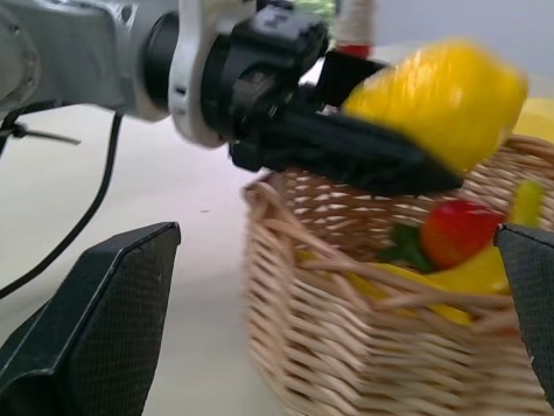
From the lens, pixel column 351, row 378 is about 175 mm away.
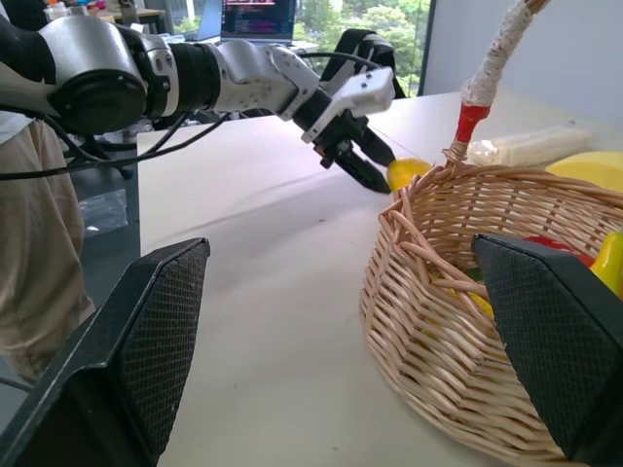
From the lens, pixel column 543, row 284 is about 73 mm away.
